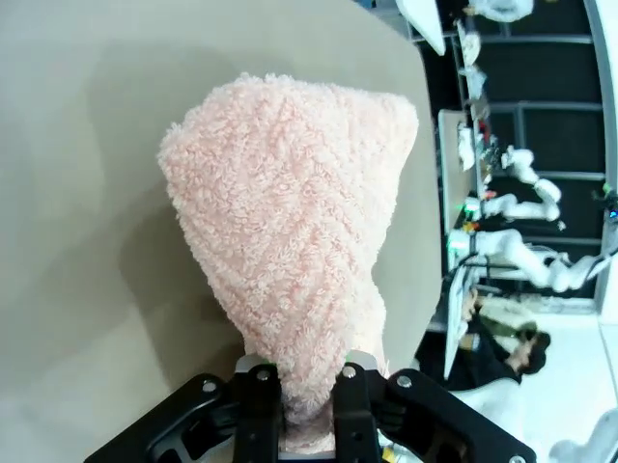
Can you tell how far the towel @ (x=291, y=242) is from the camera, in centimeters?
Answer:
9.9 cm.
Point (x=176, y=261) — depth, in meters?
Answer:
That's 0.173 m.
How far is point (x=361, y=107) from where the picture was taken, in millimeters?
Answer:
Point (x=361, y=107) sits about 113 mm away.
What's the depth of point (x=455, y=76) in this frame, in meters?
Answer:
3.506 m, roughly.
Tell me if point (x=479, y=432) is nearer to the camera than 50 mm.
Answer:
No.
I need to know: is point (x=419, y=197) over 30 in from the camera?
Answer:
No.
